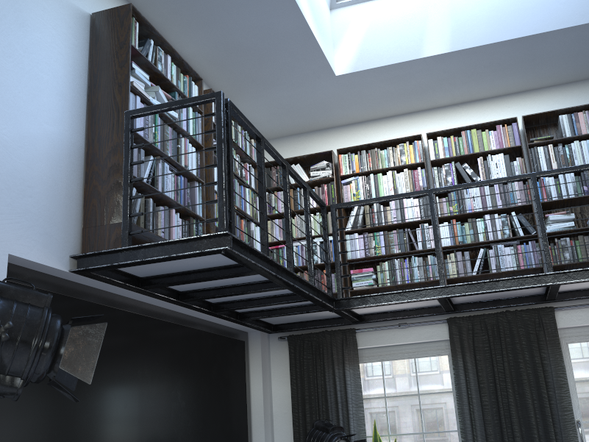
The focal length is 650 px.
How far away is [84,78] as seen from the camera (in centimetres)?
405

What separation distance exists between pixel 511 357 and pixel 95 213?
12.5 feet

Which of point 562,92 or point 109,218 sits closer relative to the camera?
point 109,218

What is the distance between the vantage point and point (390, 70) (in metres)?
5.85

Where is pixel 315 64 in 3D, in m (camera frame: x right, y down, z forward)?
(0.19, -1.37, 5.68)

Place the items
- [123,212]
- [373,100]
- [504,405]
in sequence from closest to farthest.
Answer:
[123,212] → [504,405] → [373,100]

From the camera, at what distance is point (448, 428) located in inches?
232

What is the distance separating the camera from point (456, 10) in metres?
5.68

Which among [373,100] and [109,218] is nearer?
[109,218]

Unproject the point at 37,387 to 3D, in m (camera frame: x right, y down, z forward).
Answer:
(-1.33, 0.86, 3.43)

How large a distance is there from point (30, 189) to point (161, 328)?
65.5 inches

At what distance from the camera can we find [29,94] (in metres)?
3.53

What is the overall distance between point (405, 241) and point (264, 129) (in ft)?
6.42

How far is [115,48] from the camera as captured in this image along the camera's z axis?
13.4 feet

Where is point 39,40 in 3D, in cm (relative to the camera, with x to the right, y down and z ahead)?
(-142, -101, 368)

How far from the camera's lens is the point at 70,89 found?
12.8 feet

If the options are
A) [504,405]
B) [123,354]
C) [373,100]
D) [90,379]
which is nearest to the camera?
[90,379]

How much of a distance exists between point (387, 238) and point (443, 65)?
167 centimetres

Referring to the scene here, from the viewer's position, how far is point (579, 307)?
18.7 feet

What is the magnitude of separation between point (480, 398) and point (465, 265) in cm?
117

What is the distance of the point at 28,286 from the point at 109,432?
1.08 metres

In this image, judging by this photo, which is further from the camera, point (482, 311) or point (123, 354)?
point (482, 311)

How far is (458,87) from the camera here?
6.23m
